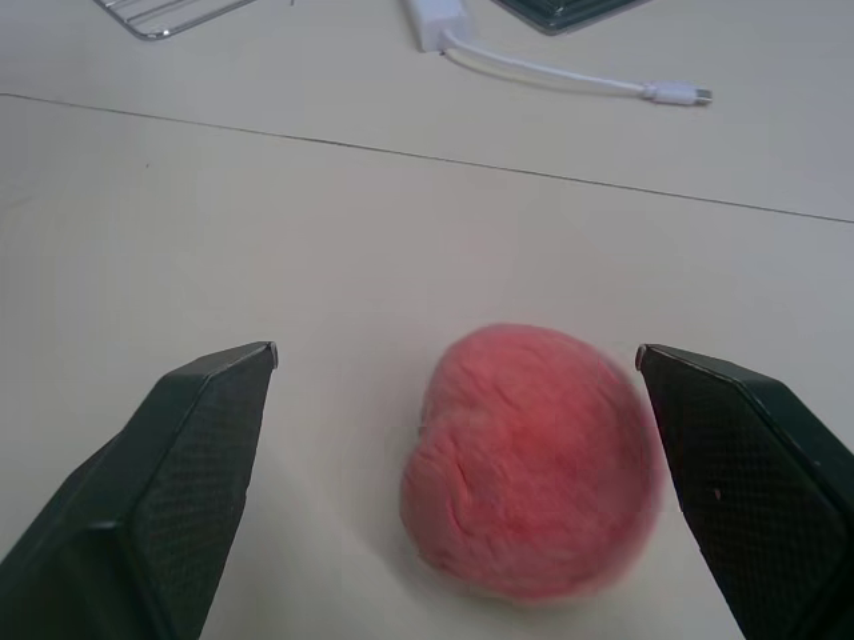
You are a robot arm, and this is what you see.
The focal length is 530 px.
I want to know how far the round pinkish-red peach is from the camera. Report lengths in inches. 3.8
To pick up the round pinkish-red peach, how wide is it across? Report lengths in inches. 1.8
